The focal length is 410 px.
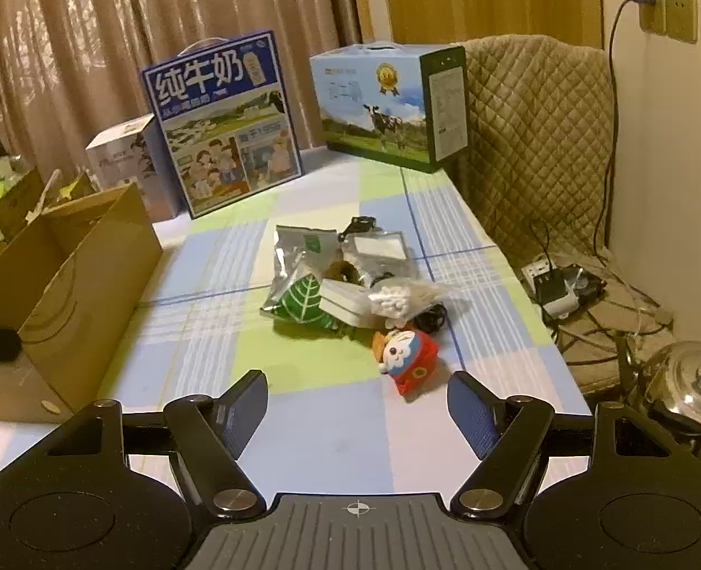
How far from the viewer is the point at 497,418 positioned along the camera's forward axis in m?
0.09

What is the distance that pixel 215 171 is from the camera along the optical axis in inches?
26.24

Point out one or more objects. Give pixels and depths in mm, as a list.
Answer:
- white box [347, 302]: 375 mm
- quilted chair [538, 137]: 791 mm
- steel kettle [695, 395]: 412 mm
- red round-faced toy [409, 353]: 327 mm
- open cardboard box [78, 277]: 397 mm

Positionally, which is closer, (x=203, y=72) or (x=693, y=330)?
(x=203, y=72)

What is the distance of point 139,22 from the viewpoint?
125.3cm

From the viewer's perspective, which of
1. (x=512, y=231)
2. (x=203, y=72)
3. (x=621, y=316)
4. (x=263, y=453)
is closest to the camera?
(x=263, y=453)

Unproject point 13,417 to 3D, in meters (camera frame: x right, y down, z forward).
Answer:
(-0.404, 0.160, 0.363)

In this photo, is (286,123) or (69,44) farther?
(69,44)

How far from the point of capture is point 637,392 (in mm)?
481

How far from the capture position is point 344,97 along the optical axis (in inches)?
28.01

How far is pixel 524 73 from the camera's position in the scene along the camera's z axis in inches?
28.30

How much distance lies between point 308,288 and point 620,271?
0.81 m

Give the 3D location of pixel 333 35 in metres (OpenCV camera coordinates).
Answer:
(-0.067, -0.916, 1.348)

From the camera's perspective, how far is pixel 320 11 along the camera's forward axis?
128.7cm

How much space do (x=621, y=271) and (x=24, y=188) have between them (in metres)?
1.89

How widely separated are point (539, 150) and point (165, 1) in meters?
1.47

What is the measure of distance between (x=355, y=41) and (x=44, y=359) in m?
1.48

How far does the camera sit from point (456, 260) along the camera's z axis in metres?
0.48
